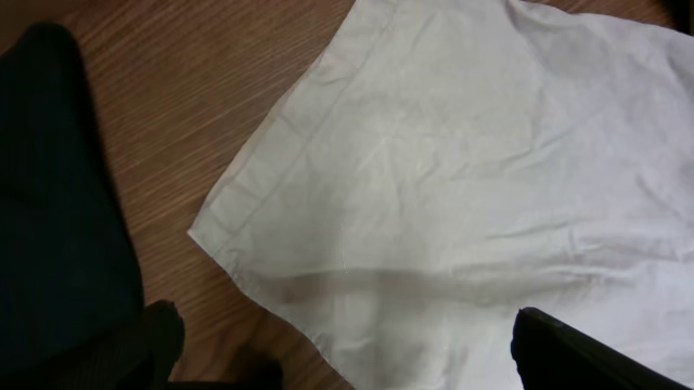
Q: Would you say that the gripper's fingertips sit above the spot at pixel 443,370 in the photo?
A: Yes.
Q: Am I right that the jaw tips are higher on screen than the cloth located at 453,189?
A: No.
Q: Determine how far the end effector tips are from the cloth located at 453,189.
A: 7.0 inches.
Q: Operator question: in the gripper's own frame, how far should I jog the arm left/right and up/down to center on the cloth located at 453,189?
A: Right by 3.0 inches, down by 1.3 inches.
